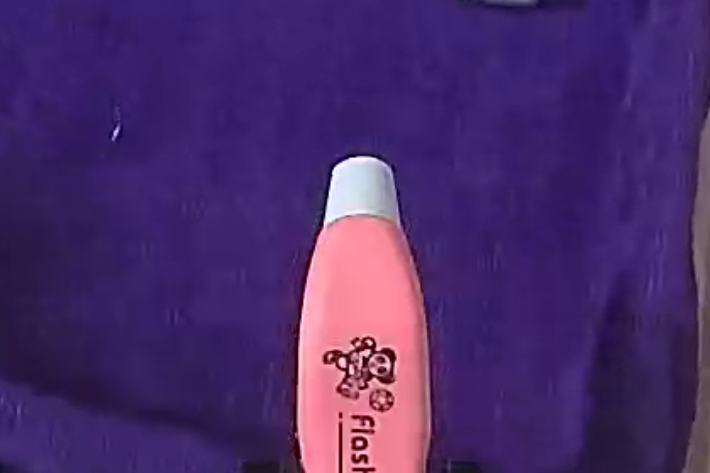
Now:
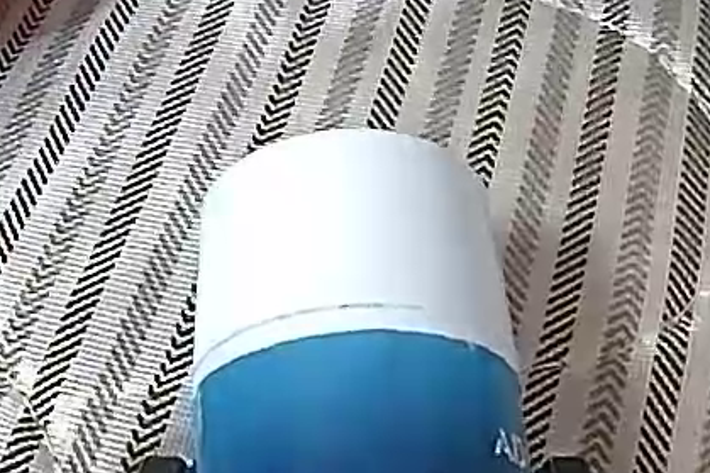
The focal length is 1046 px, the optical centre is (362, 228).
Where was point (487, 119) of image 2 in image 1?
out of view
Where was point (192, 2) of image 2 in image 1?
out of view
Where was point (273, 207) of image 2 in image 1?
out of view
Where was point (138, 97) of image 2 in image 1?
out of view
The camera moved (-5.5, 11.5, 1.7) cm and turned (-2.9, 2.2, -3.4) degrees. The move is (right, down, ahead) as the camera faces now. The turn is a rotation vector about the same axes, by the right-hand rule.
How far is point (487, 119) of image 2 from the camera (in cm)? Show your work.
In image 1: out of view, so can't triangulate
Depth by eye ≈ 15.7 cm
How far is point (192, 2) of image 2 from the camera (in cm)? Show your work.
In image 1: out of view, so can't triangulate
Depth by eye ≈ 17.0 cm
